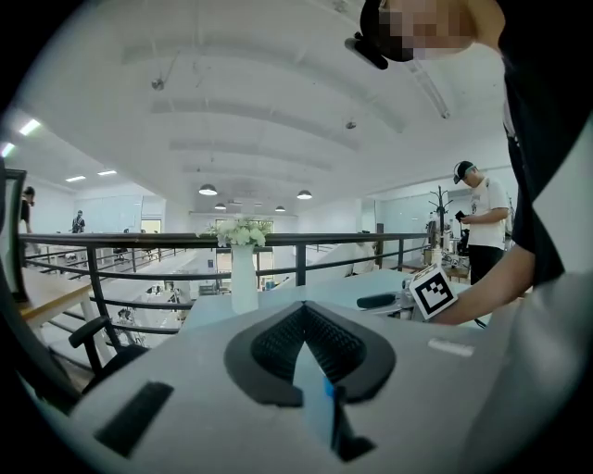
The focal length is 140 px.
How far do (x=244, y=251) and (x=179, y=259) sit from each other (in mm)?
5427

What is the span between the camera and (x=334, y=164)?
15.138 ft

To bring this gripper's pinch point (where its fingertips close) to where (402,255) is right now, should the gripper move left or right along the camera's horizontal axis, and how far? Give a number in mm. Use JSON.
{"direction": "right", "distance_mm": 1278}

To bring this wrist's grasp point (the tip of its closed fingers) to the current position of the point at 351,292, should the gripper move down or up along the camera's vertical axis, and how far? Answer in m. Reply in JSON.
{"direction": "down", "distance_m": 0.227}

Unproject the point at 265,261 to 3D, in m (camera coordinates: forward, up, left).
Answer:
(7.686, -1.529, 1.919)

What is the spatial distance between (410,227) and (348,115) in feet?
12.831

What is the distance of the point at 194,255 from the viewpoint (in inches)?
208.87

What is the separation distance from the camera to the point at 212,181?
4.752 m

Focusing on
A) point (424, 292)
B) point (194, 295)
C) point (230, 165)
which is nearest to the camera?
point (424, 292)

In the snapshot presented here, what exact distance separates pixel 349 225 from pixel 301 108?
363.3 cm

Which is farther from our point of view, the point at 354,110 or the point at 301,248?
the point at 354,110

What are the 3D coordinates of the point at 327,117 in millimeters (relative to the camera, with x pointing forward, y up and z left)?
(2638, 2724, -649)

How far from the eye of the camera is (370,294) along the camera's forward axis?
57.2cm

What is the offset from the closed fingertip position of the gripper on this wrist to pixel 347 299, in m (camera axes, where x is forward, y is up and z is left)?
(0.435, -0.223, -0.198)

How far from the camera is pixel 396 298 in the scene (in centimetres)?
24.8

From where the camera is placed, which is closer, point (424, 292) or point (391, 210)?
point (424, 292)

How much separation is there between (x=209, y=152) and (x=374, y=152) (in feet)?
16.406

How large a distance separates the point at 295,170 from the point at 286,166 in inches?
15.94

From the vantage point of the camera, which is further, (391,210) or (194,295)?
(194,295)

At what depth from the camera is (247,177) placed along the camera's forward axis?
4878mm

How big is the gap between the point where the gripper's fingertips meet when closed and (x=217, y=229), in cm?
37.3

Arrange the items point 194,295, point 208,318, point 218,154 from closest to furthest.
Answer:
point 208,318
point 218,154
point 194,295

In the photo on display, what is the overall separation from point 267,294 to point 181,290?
21.383ft

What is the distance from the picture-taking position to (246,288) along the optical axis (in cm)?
42.6

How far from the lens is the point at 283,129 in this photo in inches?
120.84

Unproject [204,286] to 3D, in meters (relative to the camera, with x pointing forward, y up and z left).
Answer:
(5.631, -2.461, 4.487)

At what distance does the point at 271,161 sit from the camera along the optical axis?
4.355 meters
